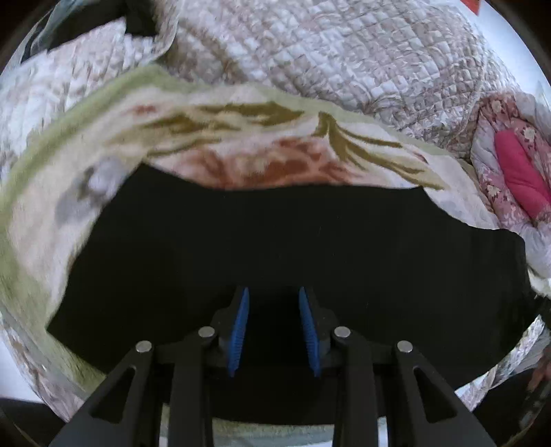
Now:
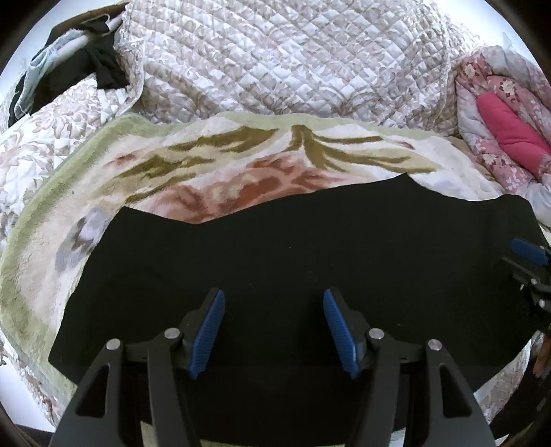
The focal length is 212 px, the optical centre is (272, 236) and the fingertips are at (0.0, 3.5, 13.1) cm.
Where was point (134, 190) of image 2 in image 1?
[154, 145]
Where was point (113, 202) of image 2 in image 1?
[129, 154]
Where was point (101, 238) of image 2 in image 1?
[116, 193]
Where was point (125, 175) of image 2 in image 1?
[145, 127]
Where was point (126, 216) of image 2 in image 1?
[147, 174]
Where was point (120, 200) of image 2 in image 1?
[138, 153]
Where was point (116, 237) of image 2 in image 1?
[133, 194]
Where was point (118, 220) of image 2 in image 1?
[137, 176]
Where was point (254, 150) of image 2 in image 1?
[280, 128]
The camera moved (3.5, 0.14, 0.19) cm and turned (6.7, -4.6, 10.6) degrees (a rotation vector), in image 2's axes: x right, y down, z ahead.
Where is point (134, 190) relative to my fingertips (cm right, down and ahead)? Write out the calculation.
Same point in image 1: (154, 145)
Lens distortion: too large to triangulate
Estimated depth ≈ 19.9 cm
Right of the camera ≈ -15.6 cm
Down from the camera ≈ -5.2 cm
Offset = (right, down, depth) - fingertips = (-15.6, -5.2, 19.9) - (0.0, 3.5, 13.1) = (-15.6, -8.7, 6.8) cm
Is that point where the fingertips would close? no
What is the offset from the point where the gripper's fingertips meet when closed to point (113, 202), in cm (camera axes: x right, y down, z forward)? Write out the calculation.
Same point in image 1: (129, 154)
Lens distortion: too large to triangulate
Estimated depth ≈ 18.2 cm
Right of the camera ≈ -17.5 cm
Down from the camera ≈ -3.7 cm
Offset = (right, down, depth) - fingertips = (-17.5, -3.7, 18.2) - (0.0, 3.5, 13.1) = (-17.5, -7.2, 5.1) cm
Is that point where the fingertips would close? no
